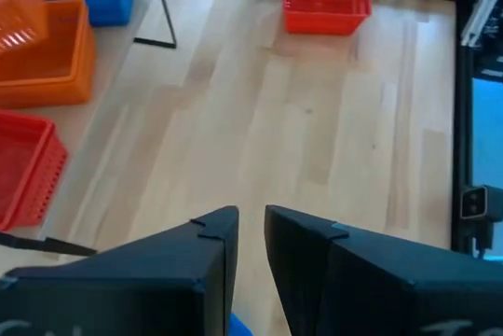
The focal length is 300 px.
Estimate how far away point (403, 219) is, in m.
0.462
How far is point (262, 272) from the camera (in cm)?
44.3
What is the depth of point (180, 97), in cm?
55.3
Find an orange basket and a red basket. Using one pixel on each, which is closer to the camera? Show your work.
Orange basket: pixel (54, 82), depth: about 32.1 cm
Red basket: pixel (315, 17), depth: about 55.0 cm
Compare the depths: 32.1 < 55.0
Answer: orange basket
